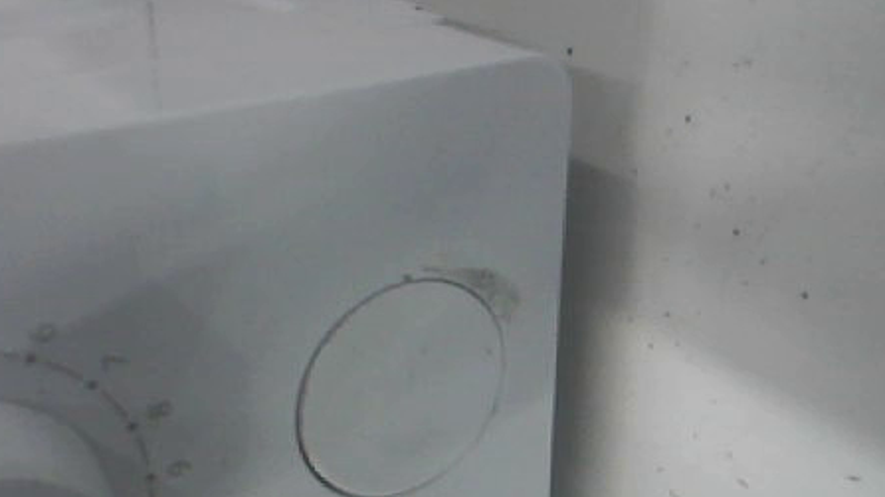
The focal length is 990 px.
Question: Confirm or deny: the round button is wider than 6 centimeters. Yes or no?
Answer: No

